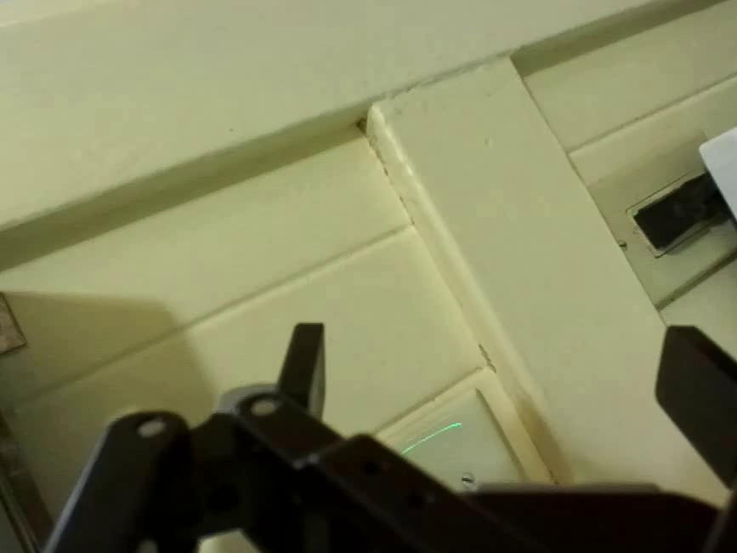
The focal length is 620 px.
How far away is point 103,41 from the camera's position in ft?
0.943

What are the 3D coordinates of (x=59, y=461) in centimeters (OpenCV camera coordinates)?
(-12.1, 7.3, 24.6)

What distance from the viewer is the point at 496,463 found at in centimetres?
30.7

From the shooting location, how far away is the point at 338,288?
0.310m

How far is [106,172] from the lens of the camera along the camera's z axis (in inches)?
10.52

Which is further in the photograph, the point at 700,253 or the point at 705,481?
the point at 700,253

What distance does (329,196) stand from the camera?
12.70 inches

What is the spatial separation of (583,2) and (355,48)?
0.170m

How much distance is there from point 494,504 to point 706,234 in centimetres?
35.4

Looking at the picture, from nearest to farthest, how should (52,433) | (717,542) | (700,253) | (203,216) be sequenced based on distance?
(717,542) → (52,433) → (203,216) → (700,253)

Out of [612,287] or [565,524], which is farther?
[612,287]

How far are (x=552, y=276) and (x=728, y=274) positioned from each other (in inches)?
5.57

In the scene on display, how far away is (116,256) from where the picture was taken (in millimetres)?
277

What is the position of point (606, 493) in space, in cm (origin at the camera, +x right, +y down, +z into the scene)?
(3.7, 3.3, 9.5)

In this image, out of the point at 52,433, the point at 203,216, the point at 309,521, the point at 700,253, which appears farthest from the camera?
the point at 700,253

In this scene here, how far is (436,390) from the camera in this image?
1.028 feet

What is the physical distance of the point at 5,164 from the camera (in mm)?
254

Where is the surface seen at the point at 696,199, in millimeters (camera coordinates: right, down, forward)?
(194, -46, 368)

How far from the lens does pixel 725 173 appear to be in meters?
0.352

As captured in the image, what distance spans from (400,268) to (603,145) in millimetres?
166

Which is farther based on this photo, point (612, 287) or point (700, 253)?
point (700, 253)

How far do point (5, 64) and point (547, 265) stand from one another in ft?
0.885

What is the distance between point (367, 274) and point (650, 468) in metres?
0.171
